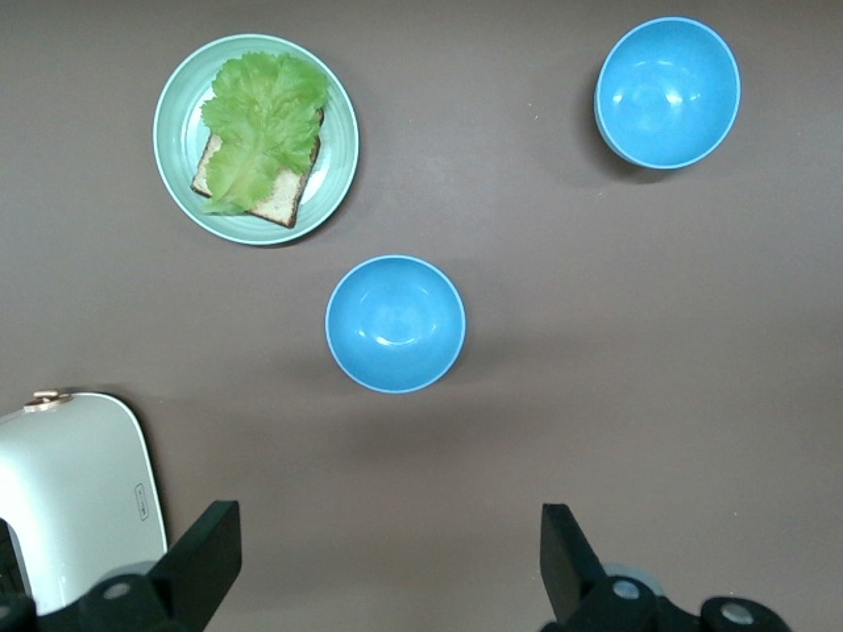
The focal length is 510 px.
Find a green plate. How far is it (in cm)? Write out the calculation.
Location: (179, 132)
Edges: (256, 34), (256, 244)
Apparent size = 244 - 34 = 210 px
Physical size: about 20.0 cm
Distance from the camera = focal length * physical size / apparent size = 510 * 20.0 / 210 = 48.6 cm
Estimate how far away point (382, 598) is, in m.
0.587
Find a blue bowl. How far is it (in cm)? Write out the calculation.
Location: (668, 82)
Edges: (596, 92), (739, 92)
Apparent size = 739 - 596 = 143 px
Physical size: about 13.0 cm
Distance from the camera = focal length * physical size / apparent size = 510 * 13.0 / 143 = 46.4 cm
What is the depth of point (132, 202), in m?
0.523
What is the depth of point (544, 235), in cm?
53.4
